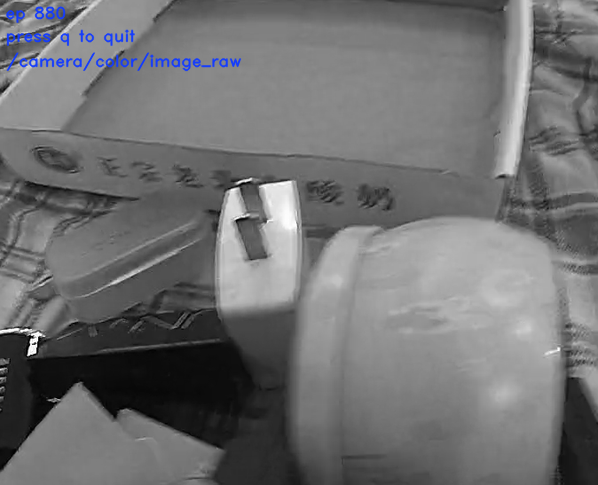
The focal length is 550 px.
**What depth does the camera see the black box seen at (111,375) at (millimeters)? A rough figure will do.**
approx. 151 mm

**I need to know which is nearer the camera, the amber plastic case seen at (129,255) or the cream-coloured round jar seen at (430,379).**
the cream-coloured round jar

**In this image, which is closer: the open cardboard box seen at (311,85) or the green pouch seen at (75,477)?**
the green pouch

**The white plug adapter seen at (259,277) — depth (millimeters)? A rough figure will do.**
approx. 141 mm

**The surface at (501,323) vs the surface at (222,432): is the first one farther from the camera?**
no

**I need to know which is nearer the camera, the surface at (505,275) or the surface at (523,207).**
the surface at (505,275)

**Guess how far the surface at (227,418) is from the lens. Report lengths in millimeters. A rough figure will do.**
approx. 166 mm

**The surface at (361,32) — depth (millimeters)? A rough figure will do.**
approx. 293 mm

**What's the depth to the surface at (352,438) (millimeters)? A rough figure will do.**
approx. 89 mm

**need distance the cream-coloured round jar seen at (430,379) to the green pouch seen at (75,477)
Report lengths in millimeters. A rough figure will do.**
approx. 104 mm

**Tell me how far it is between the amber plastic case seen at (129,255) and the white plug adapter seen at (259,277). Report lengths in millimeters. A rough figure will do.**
approx. 62 mm

